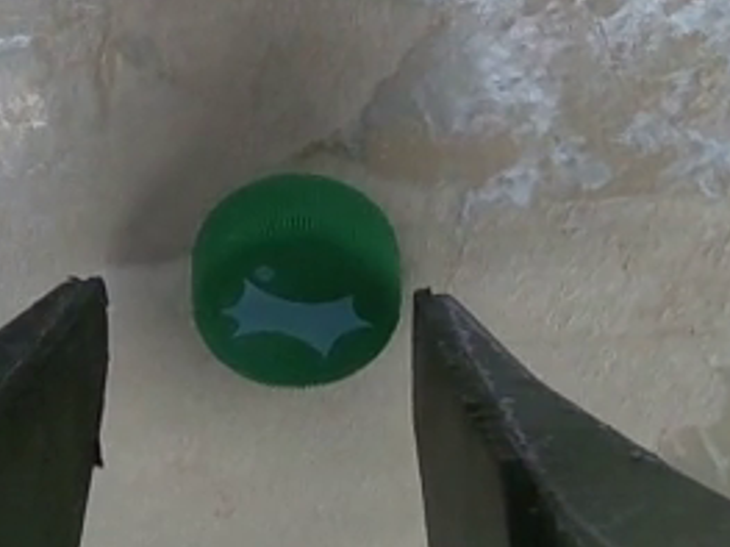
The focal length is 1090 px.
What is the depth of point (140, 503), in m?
0.180
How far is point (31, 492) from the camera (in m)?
0.105
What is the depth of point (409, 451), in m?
0.177
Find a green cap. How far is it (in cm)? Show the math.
Pixel: (295, 273)
Edges: (192, 280), (401, 280)
Size in the image = 401 - 192 = 209 px
Real size ≈ 2.9 cm
Depth = focal length · real size / size in the image = 1090 · 2.9 / 209 = 15.1 cm
